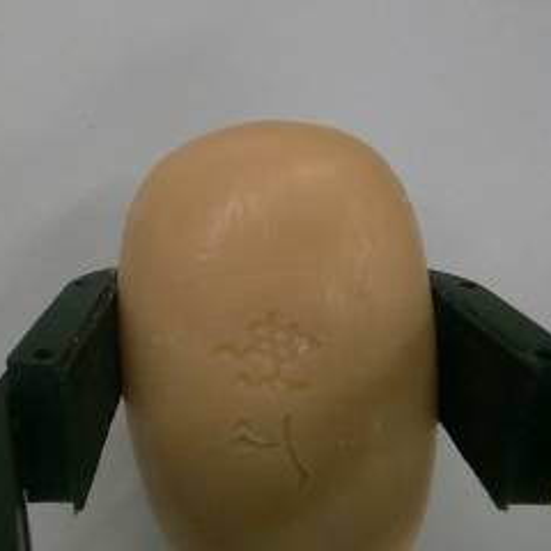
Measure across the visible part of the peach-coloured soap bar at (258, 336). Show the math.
True size ≈ 5.2 cm
Opposite edges: (122, 336), (432, 336)
Size in the image = 432 - 122 = 310 px
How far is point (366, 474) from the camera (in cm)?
7.7
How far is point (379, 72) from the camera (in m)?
0.17
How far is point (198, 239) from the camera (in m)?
0.08
